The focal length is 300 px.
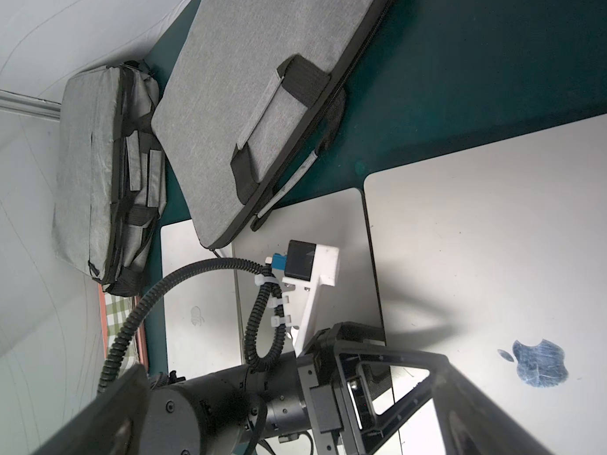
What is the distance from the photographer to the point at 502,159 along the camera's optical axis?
0.817ft

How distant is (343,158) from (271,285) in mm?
156

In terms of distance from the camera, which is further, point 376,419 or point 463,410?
point 376,419

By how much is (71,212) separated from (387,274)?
682 millimetres

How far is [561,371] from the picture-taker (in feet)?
0.759

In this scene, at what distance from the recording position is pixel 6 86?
0.609 m

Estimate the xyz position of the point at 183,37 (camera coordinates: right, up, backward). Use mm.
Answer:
(-229, 336, -533)

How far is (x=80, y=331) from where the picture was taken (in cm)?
71.2

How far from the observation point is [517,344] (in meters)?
0.246

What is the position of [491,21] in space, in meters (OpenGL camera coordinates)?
(0.158, 0.163, -0.253)

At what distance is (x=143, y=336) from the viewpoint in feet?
2.043

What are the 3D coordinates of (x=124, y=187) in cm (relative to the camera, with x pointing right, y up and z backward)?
(-33.7, 7.1, -53.1)

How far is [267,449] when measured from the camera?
1.307 ft

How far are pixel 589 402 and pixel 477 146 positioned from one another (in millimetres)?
187

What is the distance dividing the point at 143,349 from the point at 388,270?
1.852ft

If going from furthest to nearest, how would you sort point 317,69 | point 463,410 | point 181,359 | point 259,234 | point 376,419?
1. point 181,359
2. point 259,234
3. point 317,69
4. point 376,419
5. point 463,410

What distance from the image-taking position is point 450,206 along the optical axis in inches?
10.66

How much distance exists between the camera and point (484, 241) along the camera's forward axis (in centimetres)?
25.6

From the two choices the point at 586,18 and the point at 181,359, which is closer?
the point at 586,18

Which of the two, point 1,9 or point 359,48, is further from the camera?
point 1,9

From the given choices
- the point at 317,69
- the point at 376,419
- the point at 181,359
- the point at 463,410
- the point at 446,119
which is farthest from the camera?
the point at 181,359

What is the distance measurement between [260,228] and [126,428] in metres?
0.315

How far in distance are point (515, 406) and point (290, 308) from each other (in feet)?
0.612
